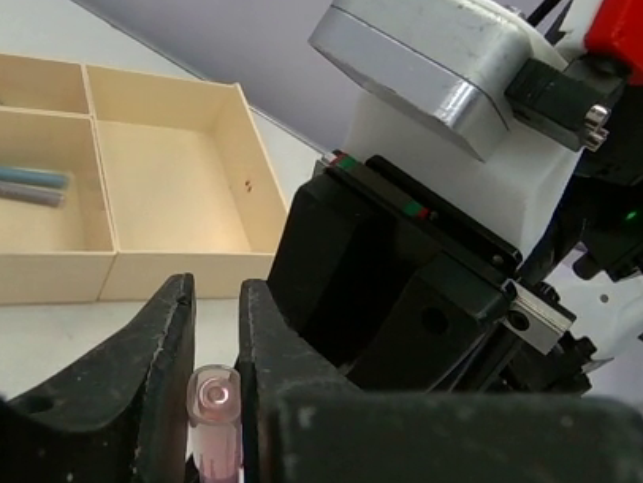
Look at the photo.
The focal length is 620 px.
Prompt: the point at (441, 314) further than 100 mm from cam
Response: Yep.

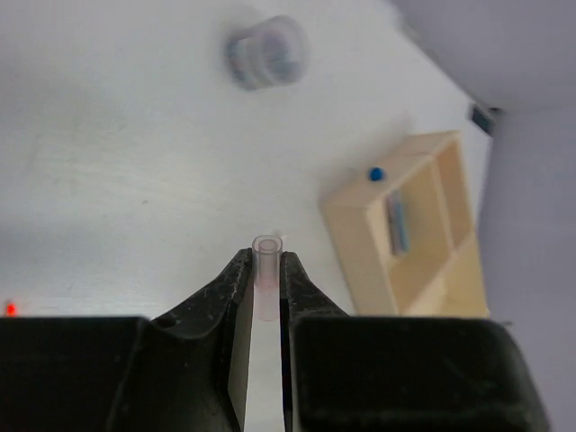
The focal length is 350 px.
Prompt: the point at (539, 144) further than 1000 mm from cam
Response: Nope.

